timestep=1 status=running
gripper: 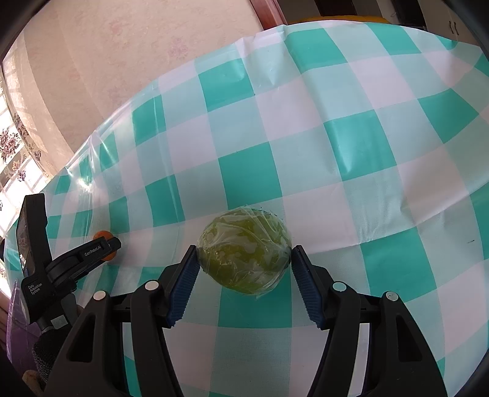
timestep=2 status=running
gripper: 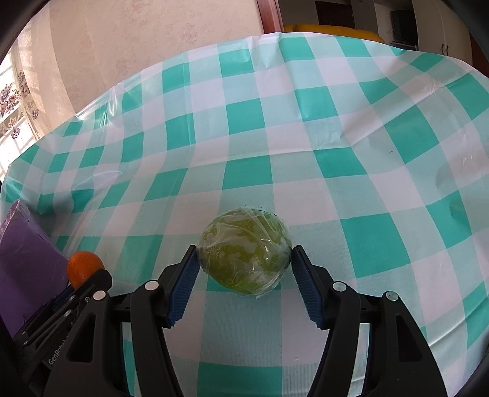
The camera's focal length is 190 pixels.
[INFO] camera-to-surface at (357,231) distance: 14.1 cm
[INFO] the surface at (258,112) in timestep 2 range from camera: 26.6 cm
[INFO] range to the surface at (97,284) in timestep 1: 20.4 cm
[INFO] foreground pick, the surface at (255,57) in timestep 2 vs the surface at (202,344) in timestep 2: The surface at (202,344) in timestep 2
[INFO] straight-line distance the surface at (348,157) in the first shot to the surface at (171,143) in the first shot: 19.2 cm
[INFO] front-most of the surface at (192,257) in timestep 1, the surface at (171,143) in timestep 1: The surface at (192,257) in timestep 1
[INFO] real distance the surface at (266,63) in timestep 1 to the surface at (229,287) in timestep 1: 21.5 cm
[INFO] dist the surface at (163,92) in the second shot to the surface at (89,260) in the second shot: 30.7 cm
